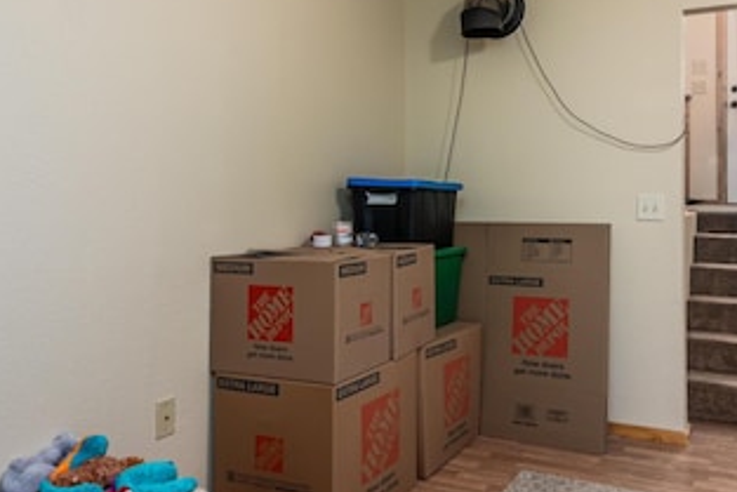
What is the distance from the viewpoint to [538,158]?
10.3ft

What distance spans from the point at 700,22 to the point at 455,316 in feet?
12.6

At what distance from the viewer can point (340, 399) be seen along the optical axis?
2.19 metres

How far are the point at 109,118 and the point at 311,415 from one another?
1090 mm

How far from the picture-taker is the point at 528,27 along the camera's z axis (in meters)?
3.08

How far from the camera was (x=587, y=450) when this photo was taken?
2880 millimetres

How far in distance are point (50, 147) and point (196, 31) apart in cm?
66

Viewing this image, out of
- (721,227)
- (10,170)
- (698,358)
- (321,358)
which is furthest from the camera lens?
(721,227)

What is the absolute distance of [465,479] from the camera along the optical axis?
268cm

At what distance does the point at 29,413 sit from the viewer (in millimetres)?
1882

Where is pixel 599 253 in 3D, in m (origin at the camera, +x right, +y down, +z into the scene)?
(1.03, 0.03, 2.84)

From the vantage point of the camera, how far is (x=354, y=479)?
2.28 m

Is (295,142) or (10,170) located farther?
(295,142)

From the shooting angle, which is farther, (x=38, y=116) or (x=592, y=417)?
(x=592, y=417)

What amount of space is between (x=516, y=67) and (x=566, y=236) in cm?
89

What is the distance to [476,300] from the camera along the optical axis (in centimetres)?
311

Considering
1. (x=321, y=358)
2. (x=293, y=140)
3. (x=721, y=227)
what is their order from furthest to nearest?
(x=721, y=227) → (x=293, y=140) → (x=321, y=358)

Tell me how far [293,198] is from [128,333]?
0.87m

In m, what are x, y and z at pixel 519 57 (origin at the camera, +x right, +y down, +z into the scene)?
(0.75, -0.94, 3.12)

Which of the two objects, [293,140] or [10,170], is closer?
[10,170]

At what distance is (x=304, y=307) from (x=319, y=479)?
534mm

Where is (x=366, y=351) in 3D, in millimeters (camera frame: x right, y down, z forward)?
(6, 346, 2315)

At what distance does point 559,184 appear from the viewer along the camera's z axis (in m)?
3.09
